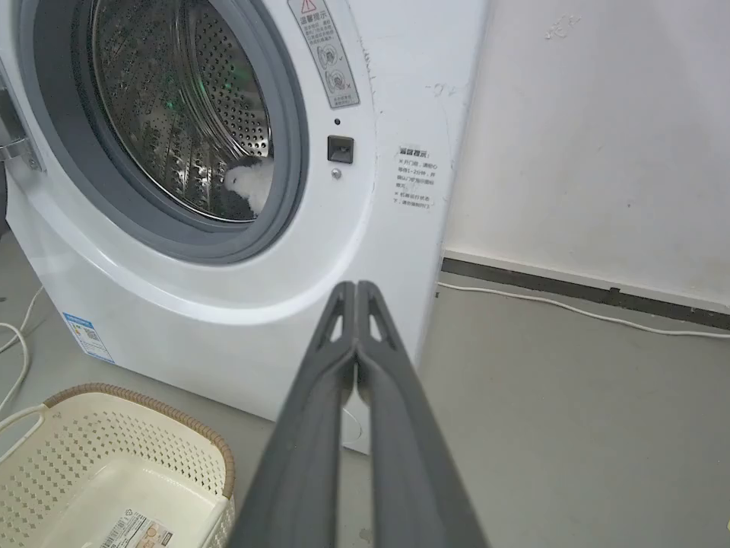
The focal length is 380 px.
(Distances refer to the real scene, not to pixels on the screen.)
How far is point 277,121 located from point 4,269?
1063 mm

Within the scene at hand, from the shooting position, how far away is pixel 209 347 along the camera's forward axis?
0.521 metres

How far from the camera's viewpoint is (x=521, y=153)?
2.510ft

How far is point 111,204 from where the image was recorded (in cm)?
44.4

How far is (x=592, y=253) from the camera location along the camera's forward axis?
0.832 metres

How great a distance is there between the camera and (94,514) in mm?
497

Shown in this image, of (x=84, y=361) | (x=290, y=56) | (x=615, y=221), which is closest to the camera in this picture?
(x=290, y=56)

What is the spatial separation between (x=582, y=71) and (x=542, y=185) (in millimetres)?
214

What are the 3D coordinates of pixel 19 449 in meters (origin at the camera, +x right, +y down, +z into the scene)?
(-0.441, 0.225, 0.440)

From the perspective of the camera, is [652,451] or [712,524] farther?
[652,451]

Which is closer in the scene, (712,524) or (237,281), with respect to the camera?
(237,281)

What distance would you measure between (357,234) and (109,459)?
54.0 cm

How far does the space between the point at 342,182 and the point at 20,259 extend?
1097mm

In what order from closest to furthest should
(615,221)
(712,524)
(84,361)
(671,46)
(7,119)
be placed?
(7,119)
(712,524)
(671,46)
(84,361)
(615,221)

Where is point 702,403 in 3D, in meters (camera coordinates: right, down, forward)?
(0.617, 0.238, 0.689)

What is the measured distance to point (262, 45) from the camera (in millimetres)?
281

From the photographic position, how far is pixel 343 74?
0.279 metres

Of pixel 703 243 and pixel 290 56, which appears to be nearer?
pixel 290 56

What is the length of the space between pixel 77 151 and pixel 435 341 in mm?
674

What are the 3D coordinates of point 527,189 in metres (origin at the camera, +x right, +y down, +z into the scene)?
(0.342, -0.179, 0.801)

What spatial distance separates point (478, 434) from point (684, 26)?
2.423 ft

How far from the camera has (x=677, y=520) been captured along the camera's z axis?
537mm

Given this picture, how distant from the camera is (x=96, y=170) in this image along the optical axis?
17.45 inches
